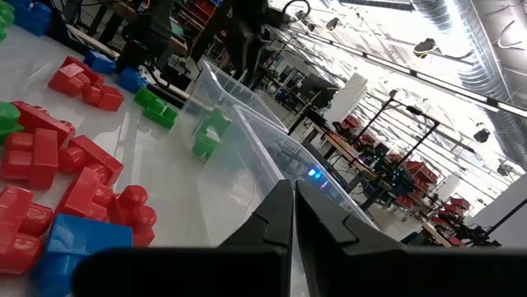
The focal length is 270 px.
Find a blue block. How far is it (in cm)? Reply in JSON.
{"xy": [97, 61], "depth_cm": 58.1}
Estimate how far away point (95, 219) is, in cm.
24.8
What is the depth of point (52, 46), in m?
0.550
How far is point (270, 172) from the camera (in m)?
0.288
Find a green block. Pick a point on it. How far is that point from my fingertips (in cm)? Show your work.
Where the fingertips would meet: pixel (288, 194), depth ~ 10.9 cm
Green block: pixel (158, 111), depth ~ 56.8 cm
Ahead = object depth - fingertip depth = 56.8 - 10.9 = 45.9 cm
Right of the fingertips ~ -23.2 cm
Down from the fingertips ~ -9.7 cm
Straight-line distance = sqrt(ahead**2 + right**2 + down**2) = sqrt(45.9**2 + (-23.2)**2 + (-9.7)**2) = 52.3 cm
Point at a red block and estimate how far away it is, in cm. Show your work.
Pixel: (25, 215)
Opposite edges: (26, 190), (26, 271)
Apparent size = 271 - 190 = 81 px
Real size ~ 6.3 cm
Depth = focal length * real size / apparent size = 270 * 6.3 / 81 = 21.0 cm
